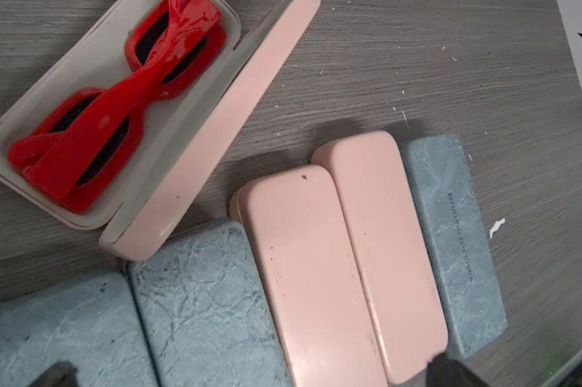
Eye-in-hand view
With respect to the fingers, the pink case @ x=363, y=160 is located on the right.
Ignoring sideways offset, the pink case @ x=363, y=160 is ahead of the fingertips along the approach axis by 17.7 cm.
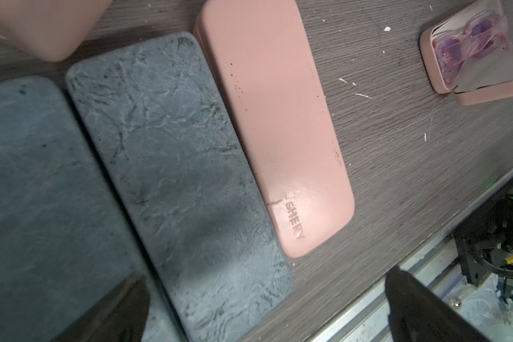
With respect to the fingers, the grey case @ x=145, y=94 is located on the left.
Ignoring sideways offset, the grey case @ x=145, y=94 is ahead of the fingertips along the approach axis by 5.8 cm.
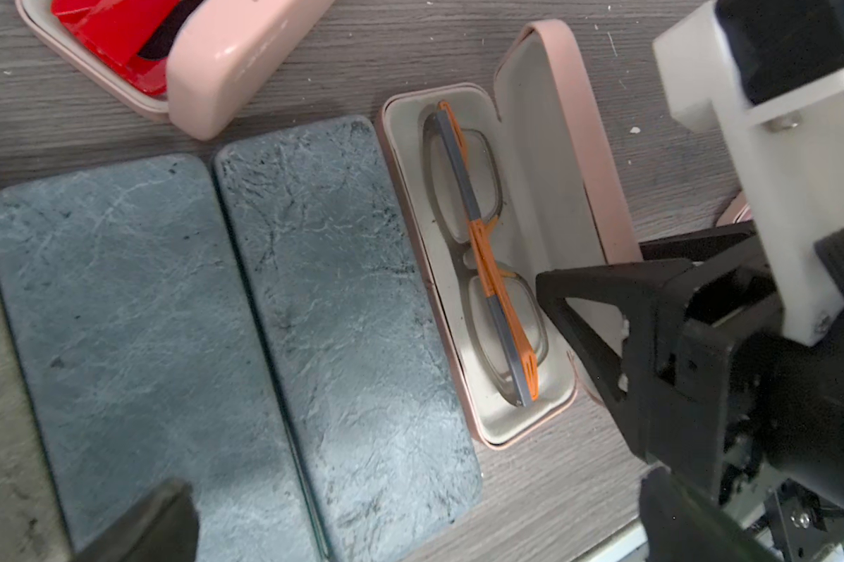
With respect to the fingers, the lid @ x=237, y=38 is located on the left.
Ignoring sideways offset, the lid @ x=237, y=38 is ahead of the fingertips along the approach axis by 8.0 cm.
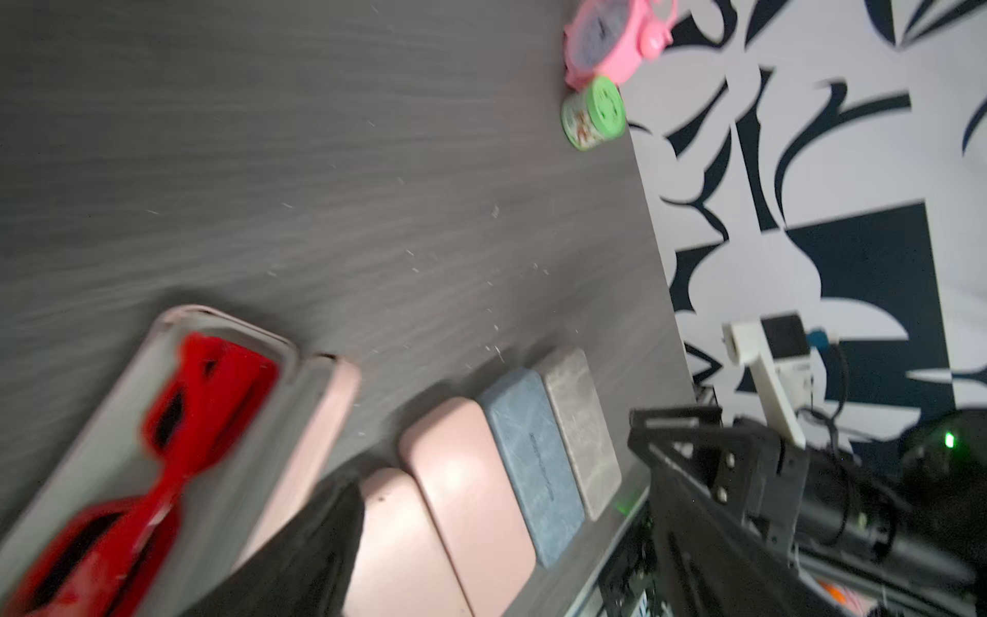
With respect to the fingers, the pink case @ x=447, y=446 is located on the left.
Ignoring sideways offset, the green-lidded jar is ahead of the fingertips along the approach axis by 40.4 cm.
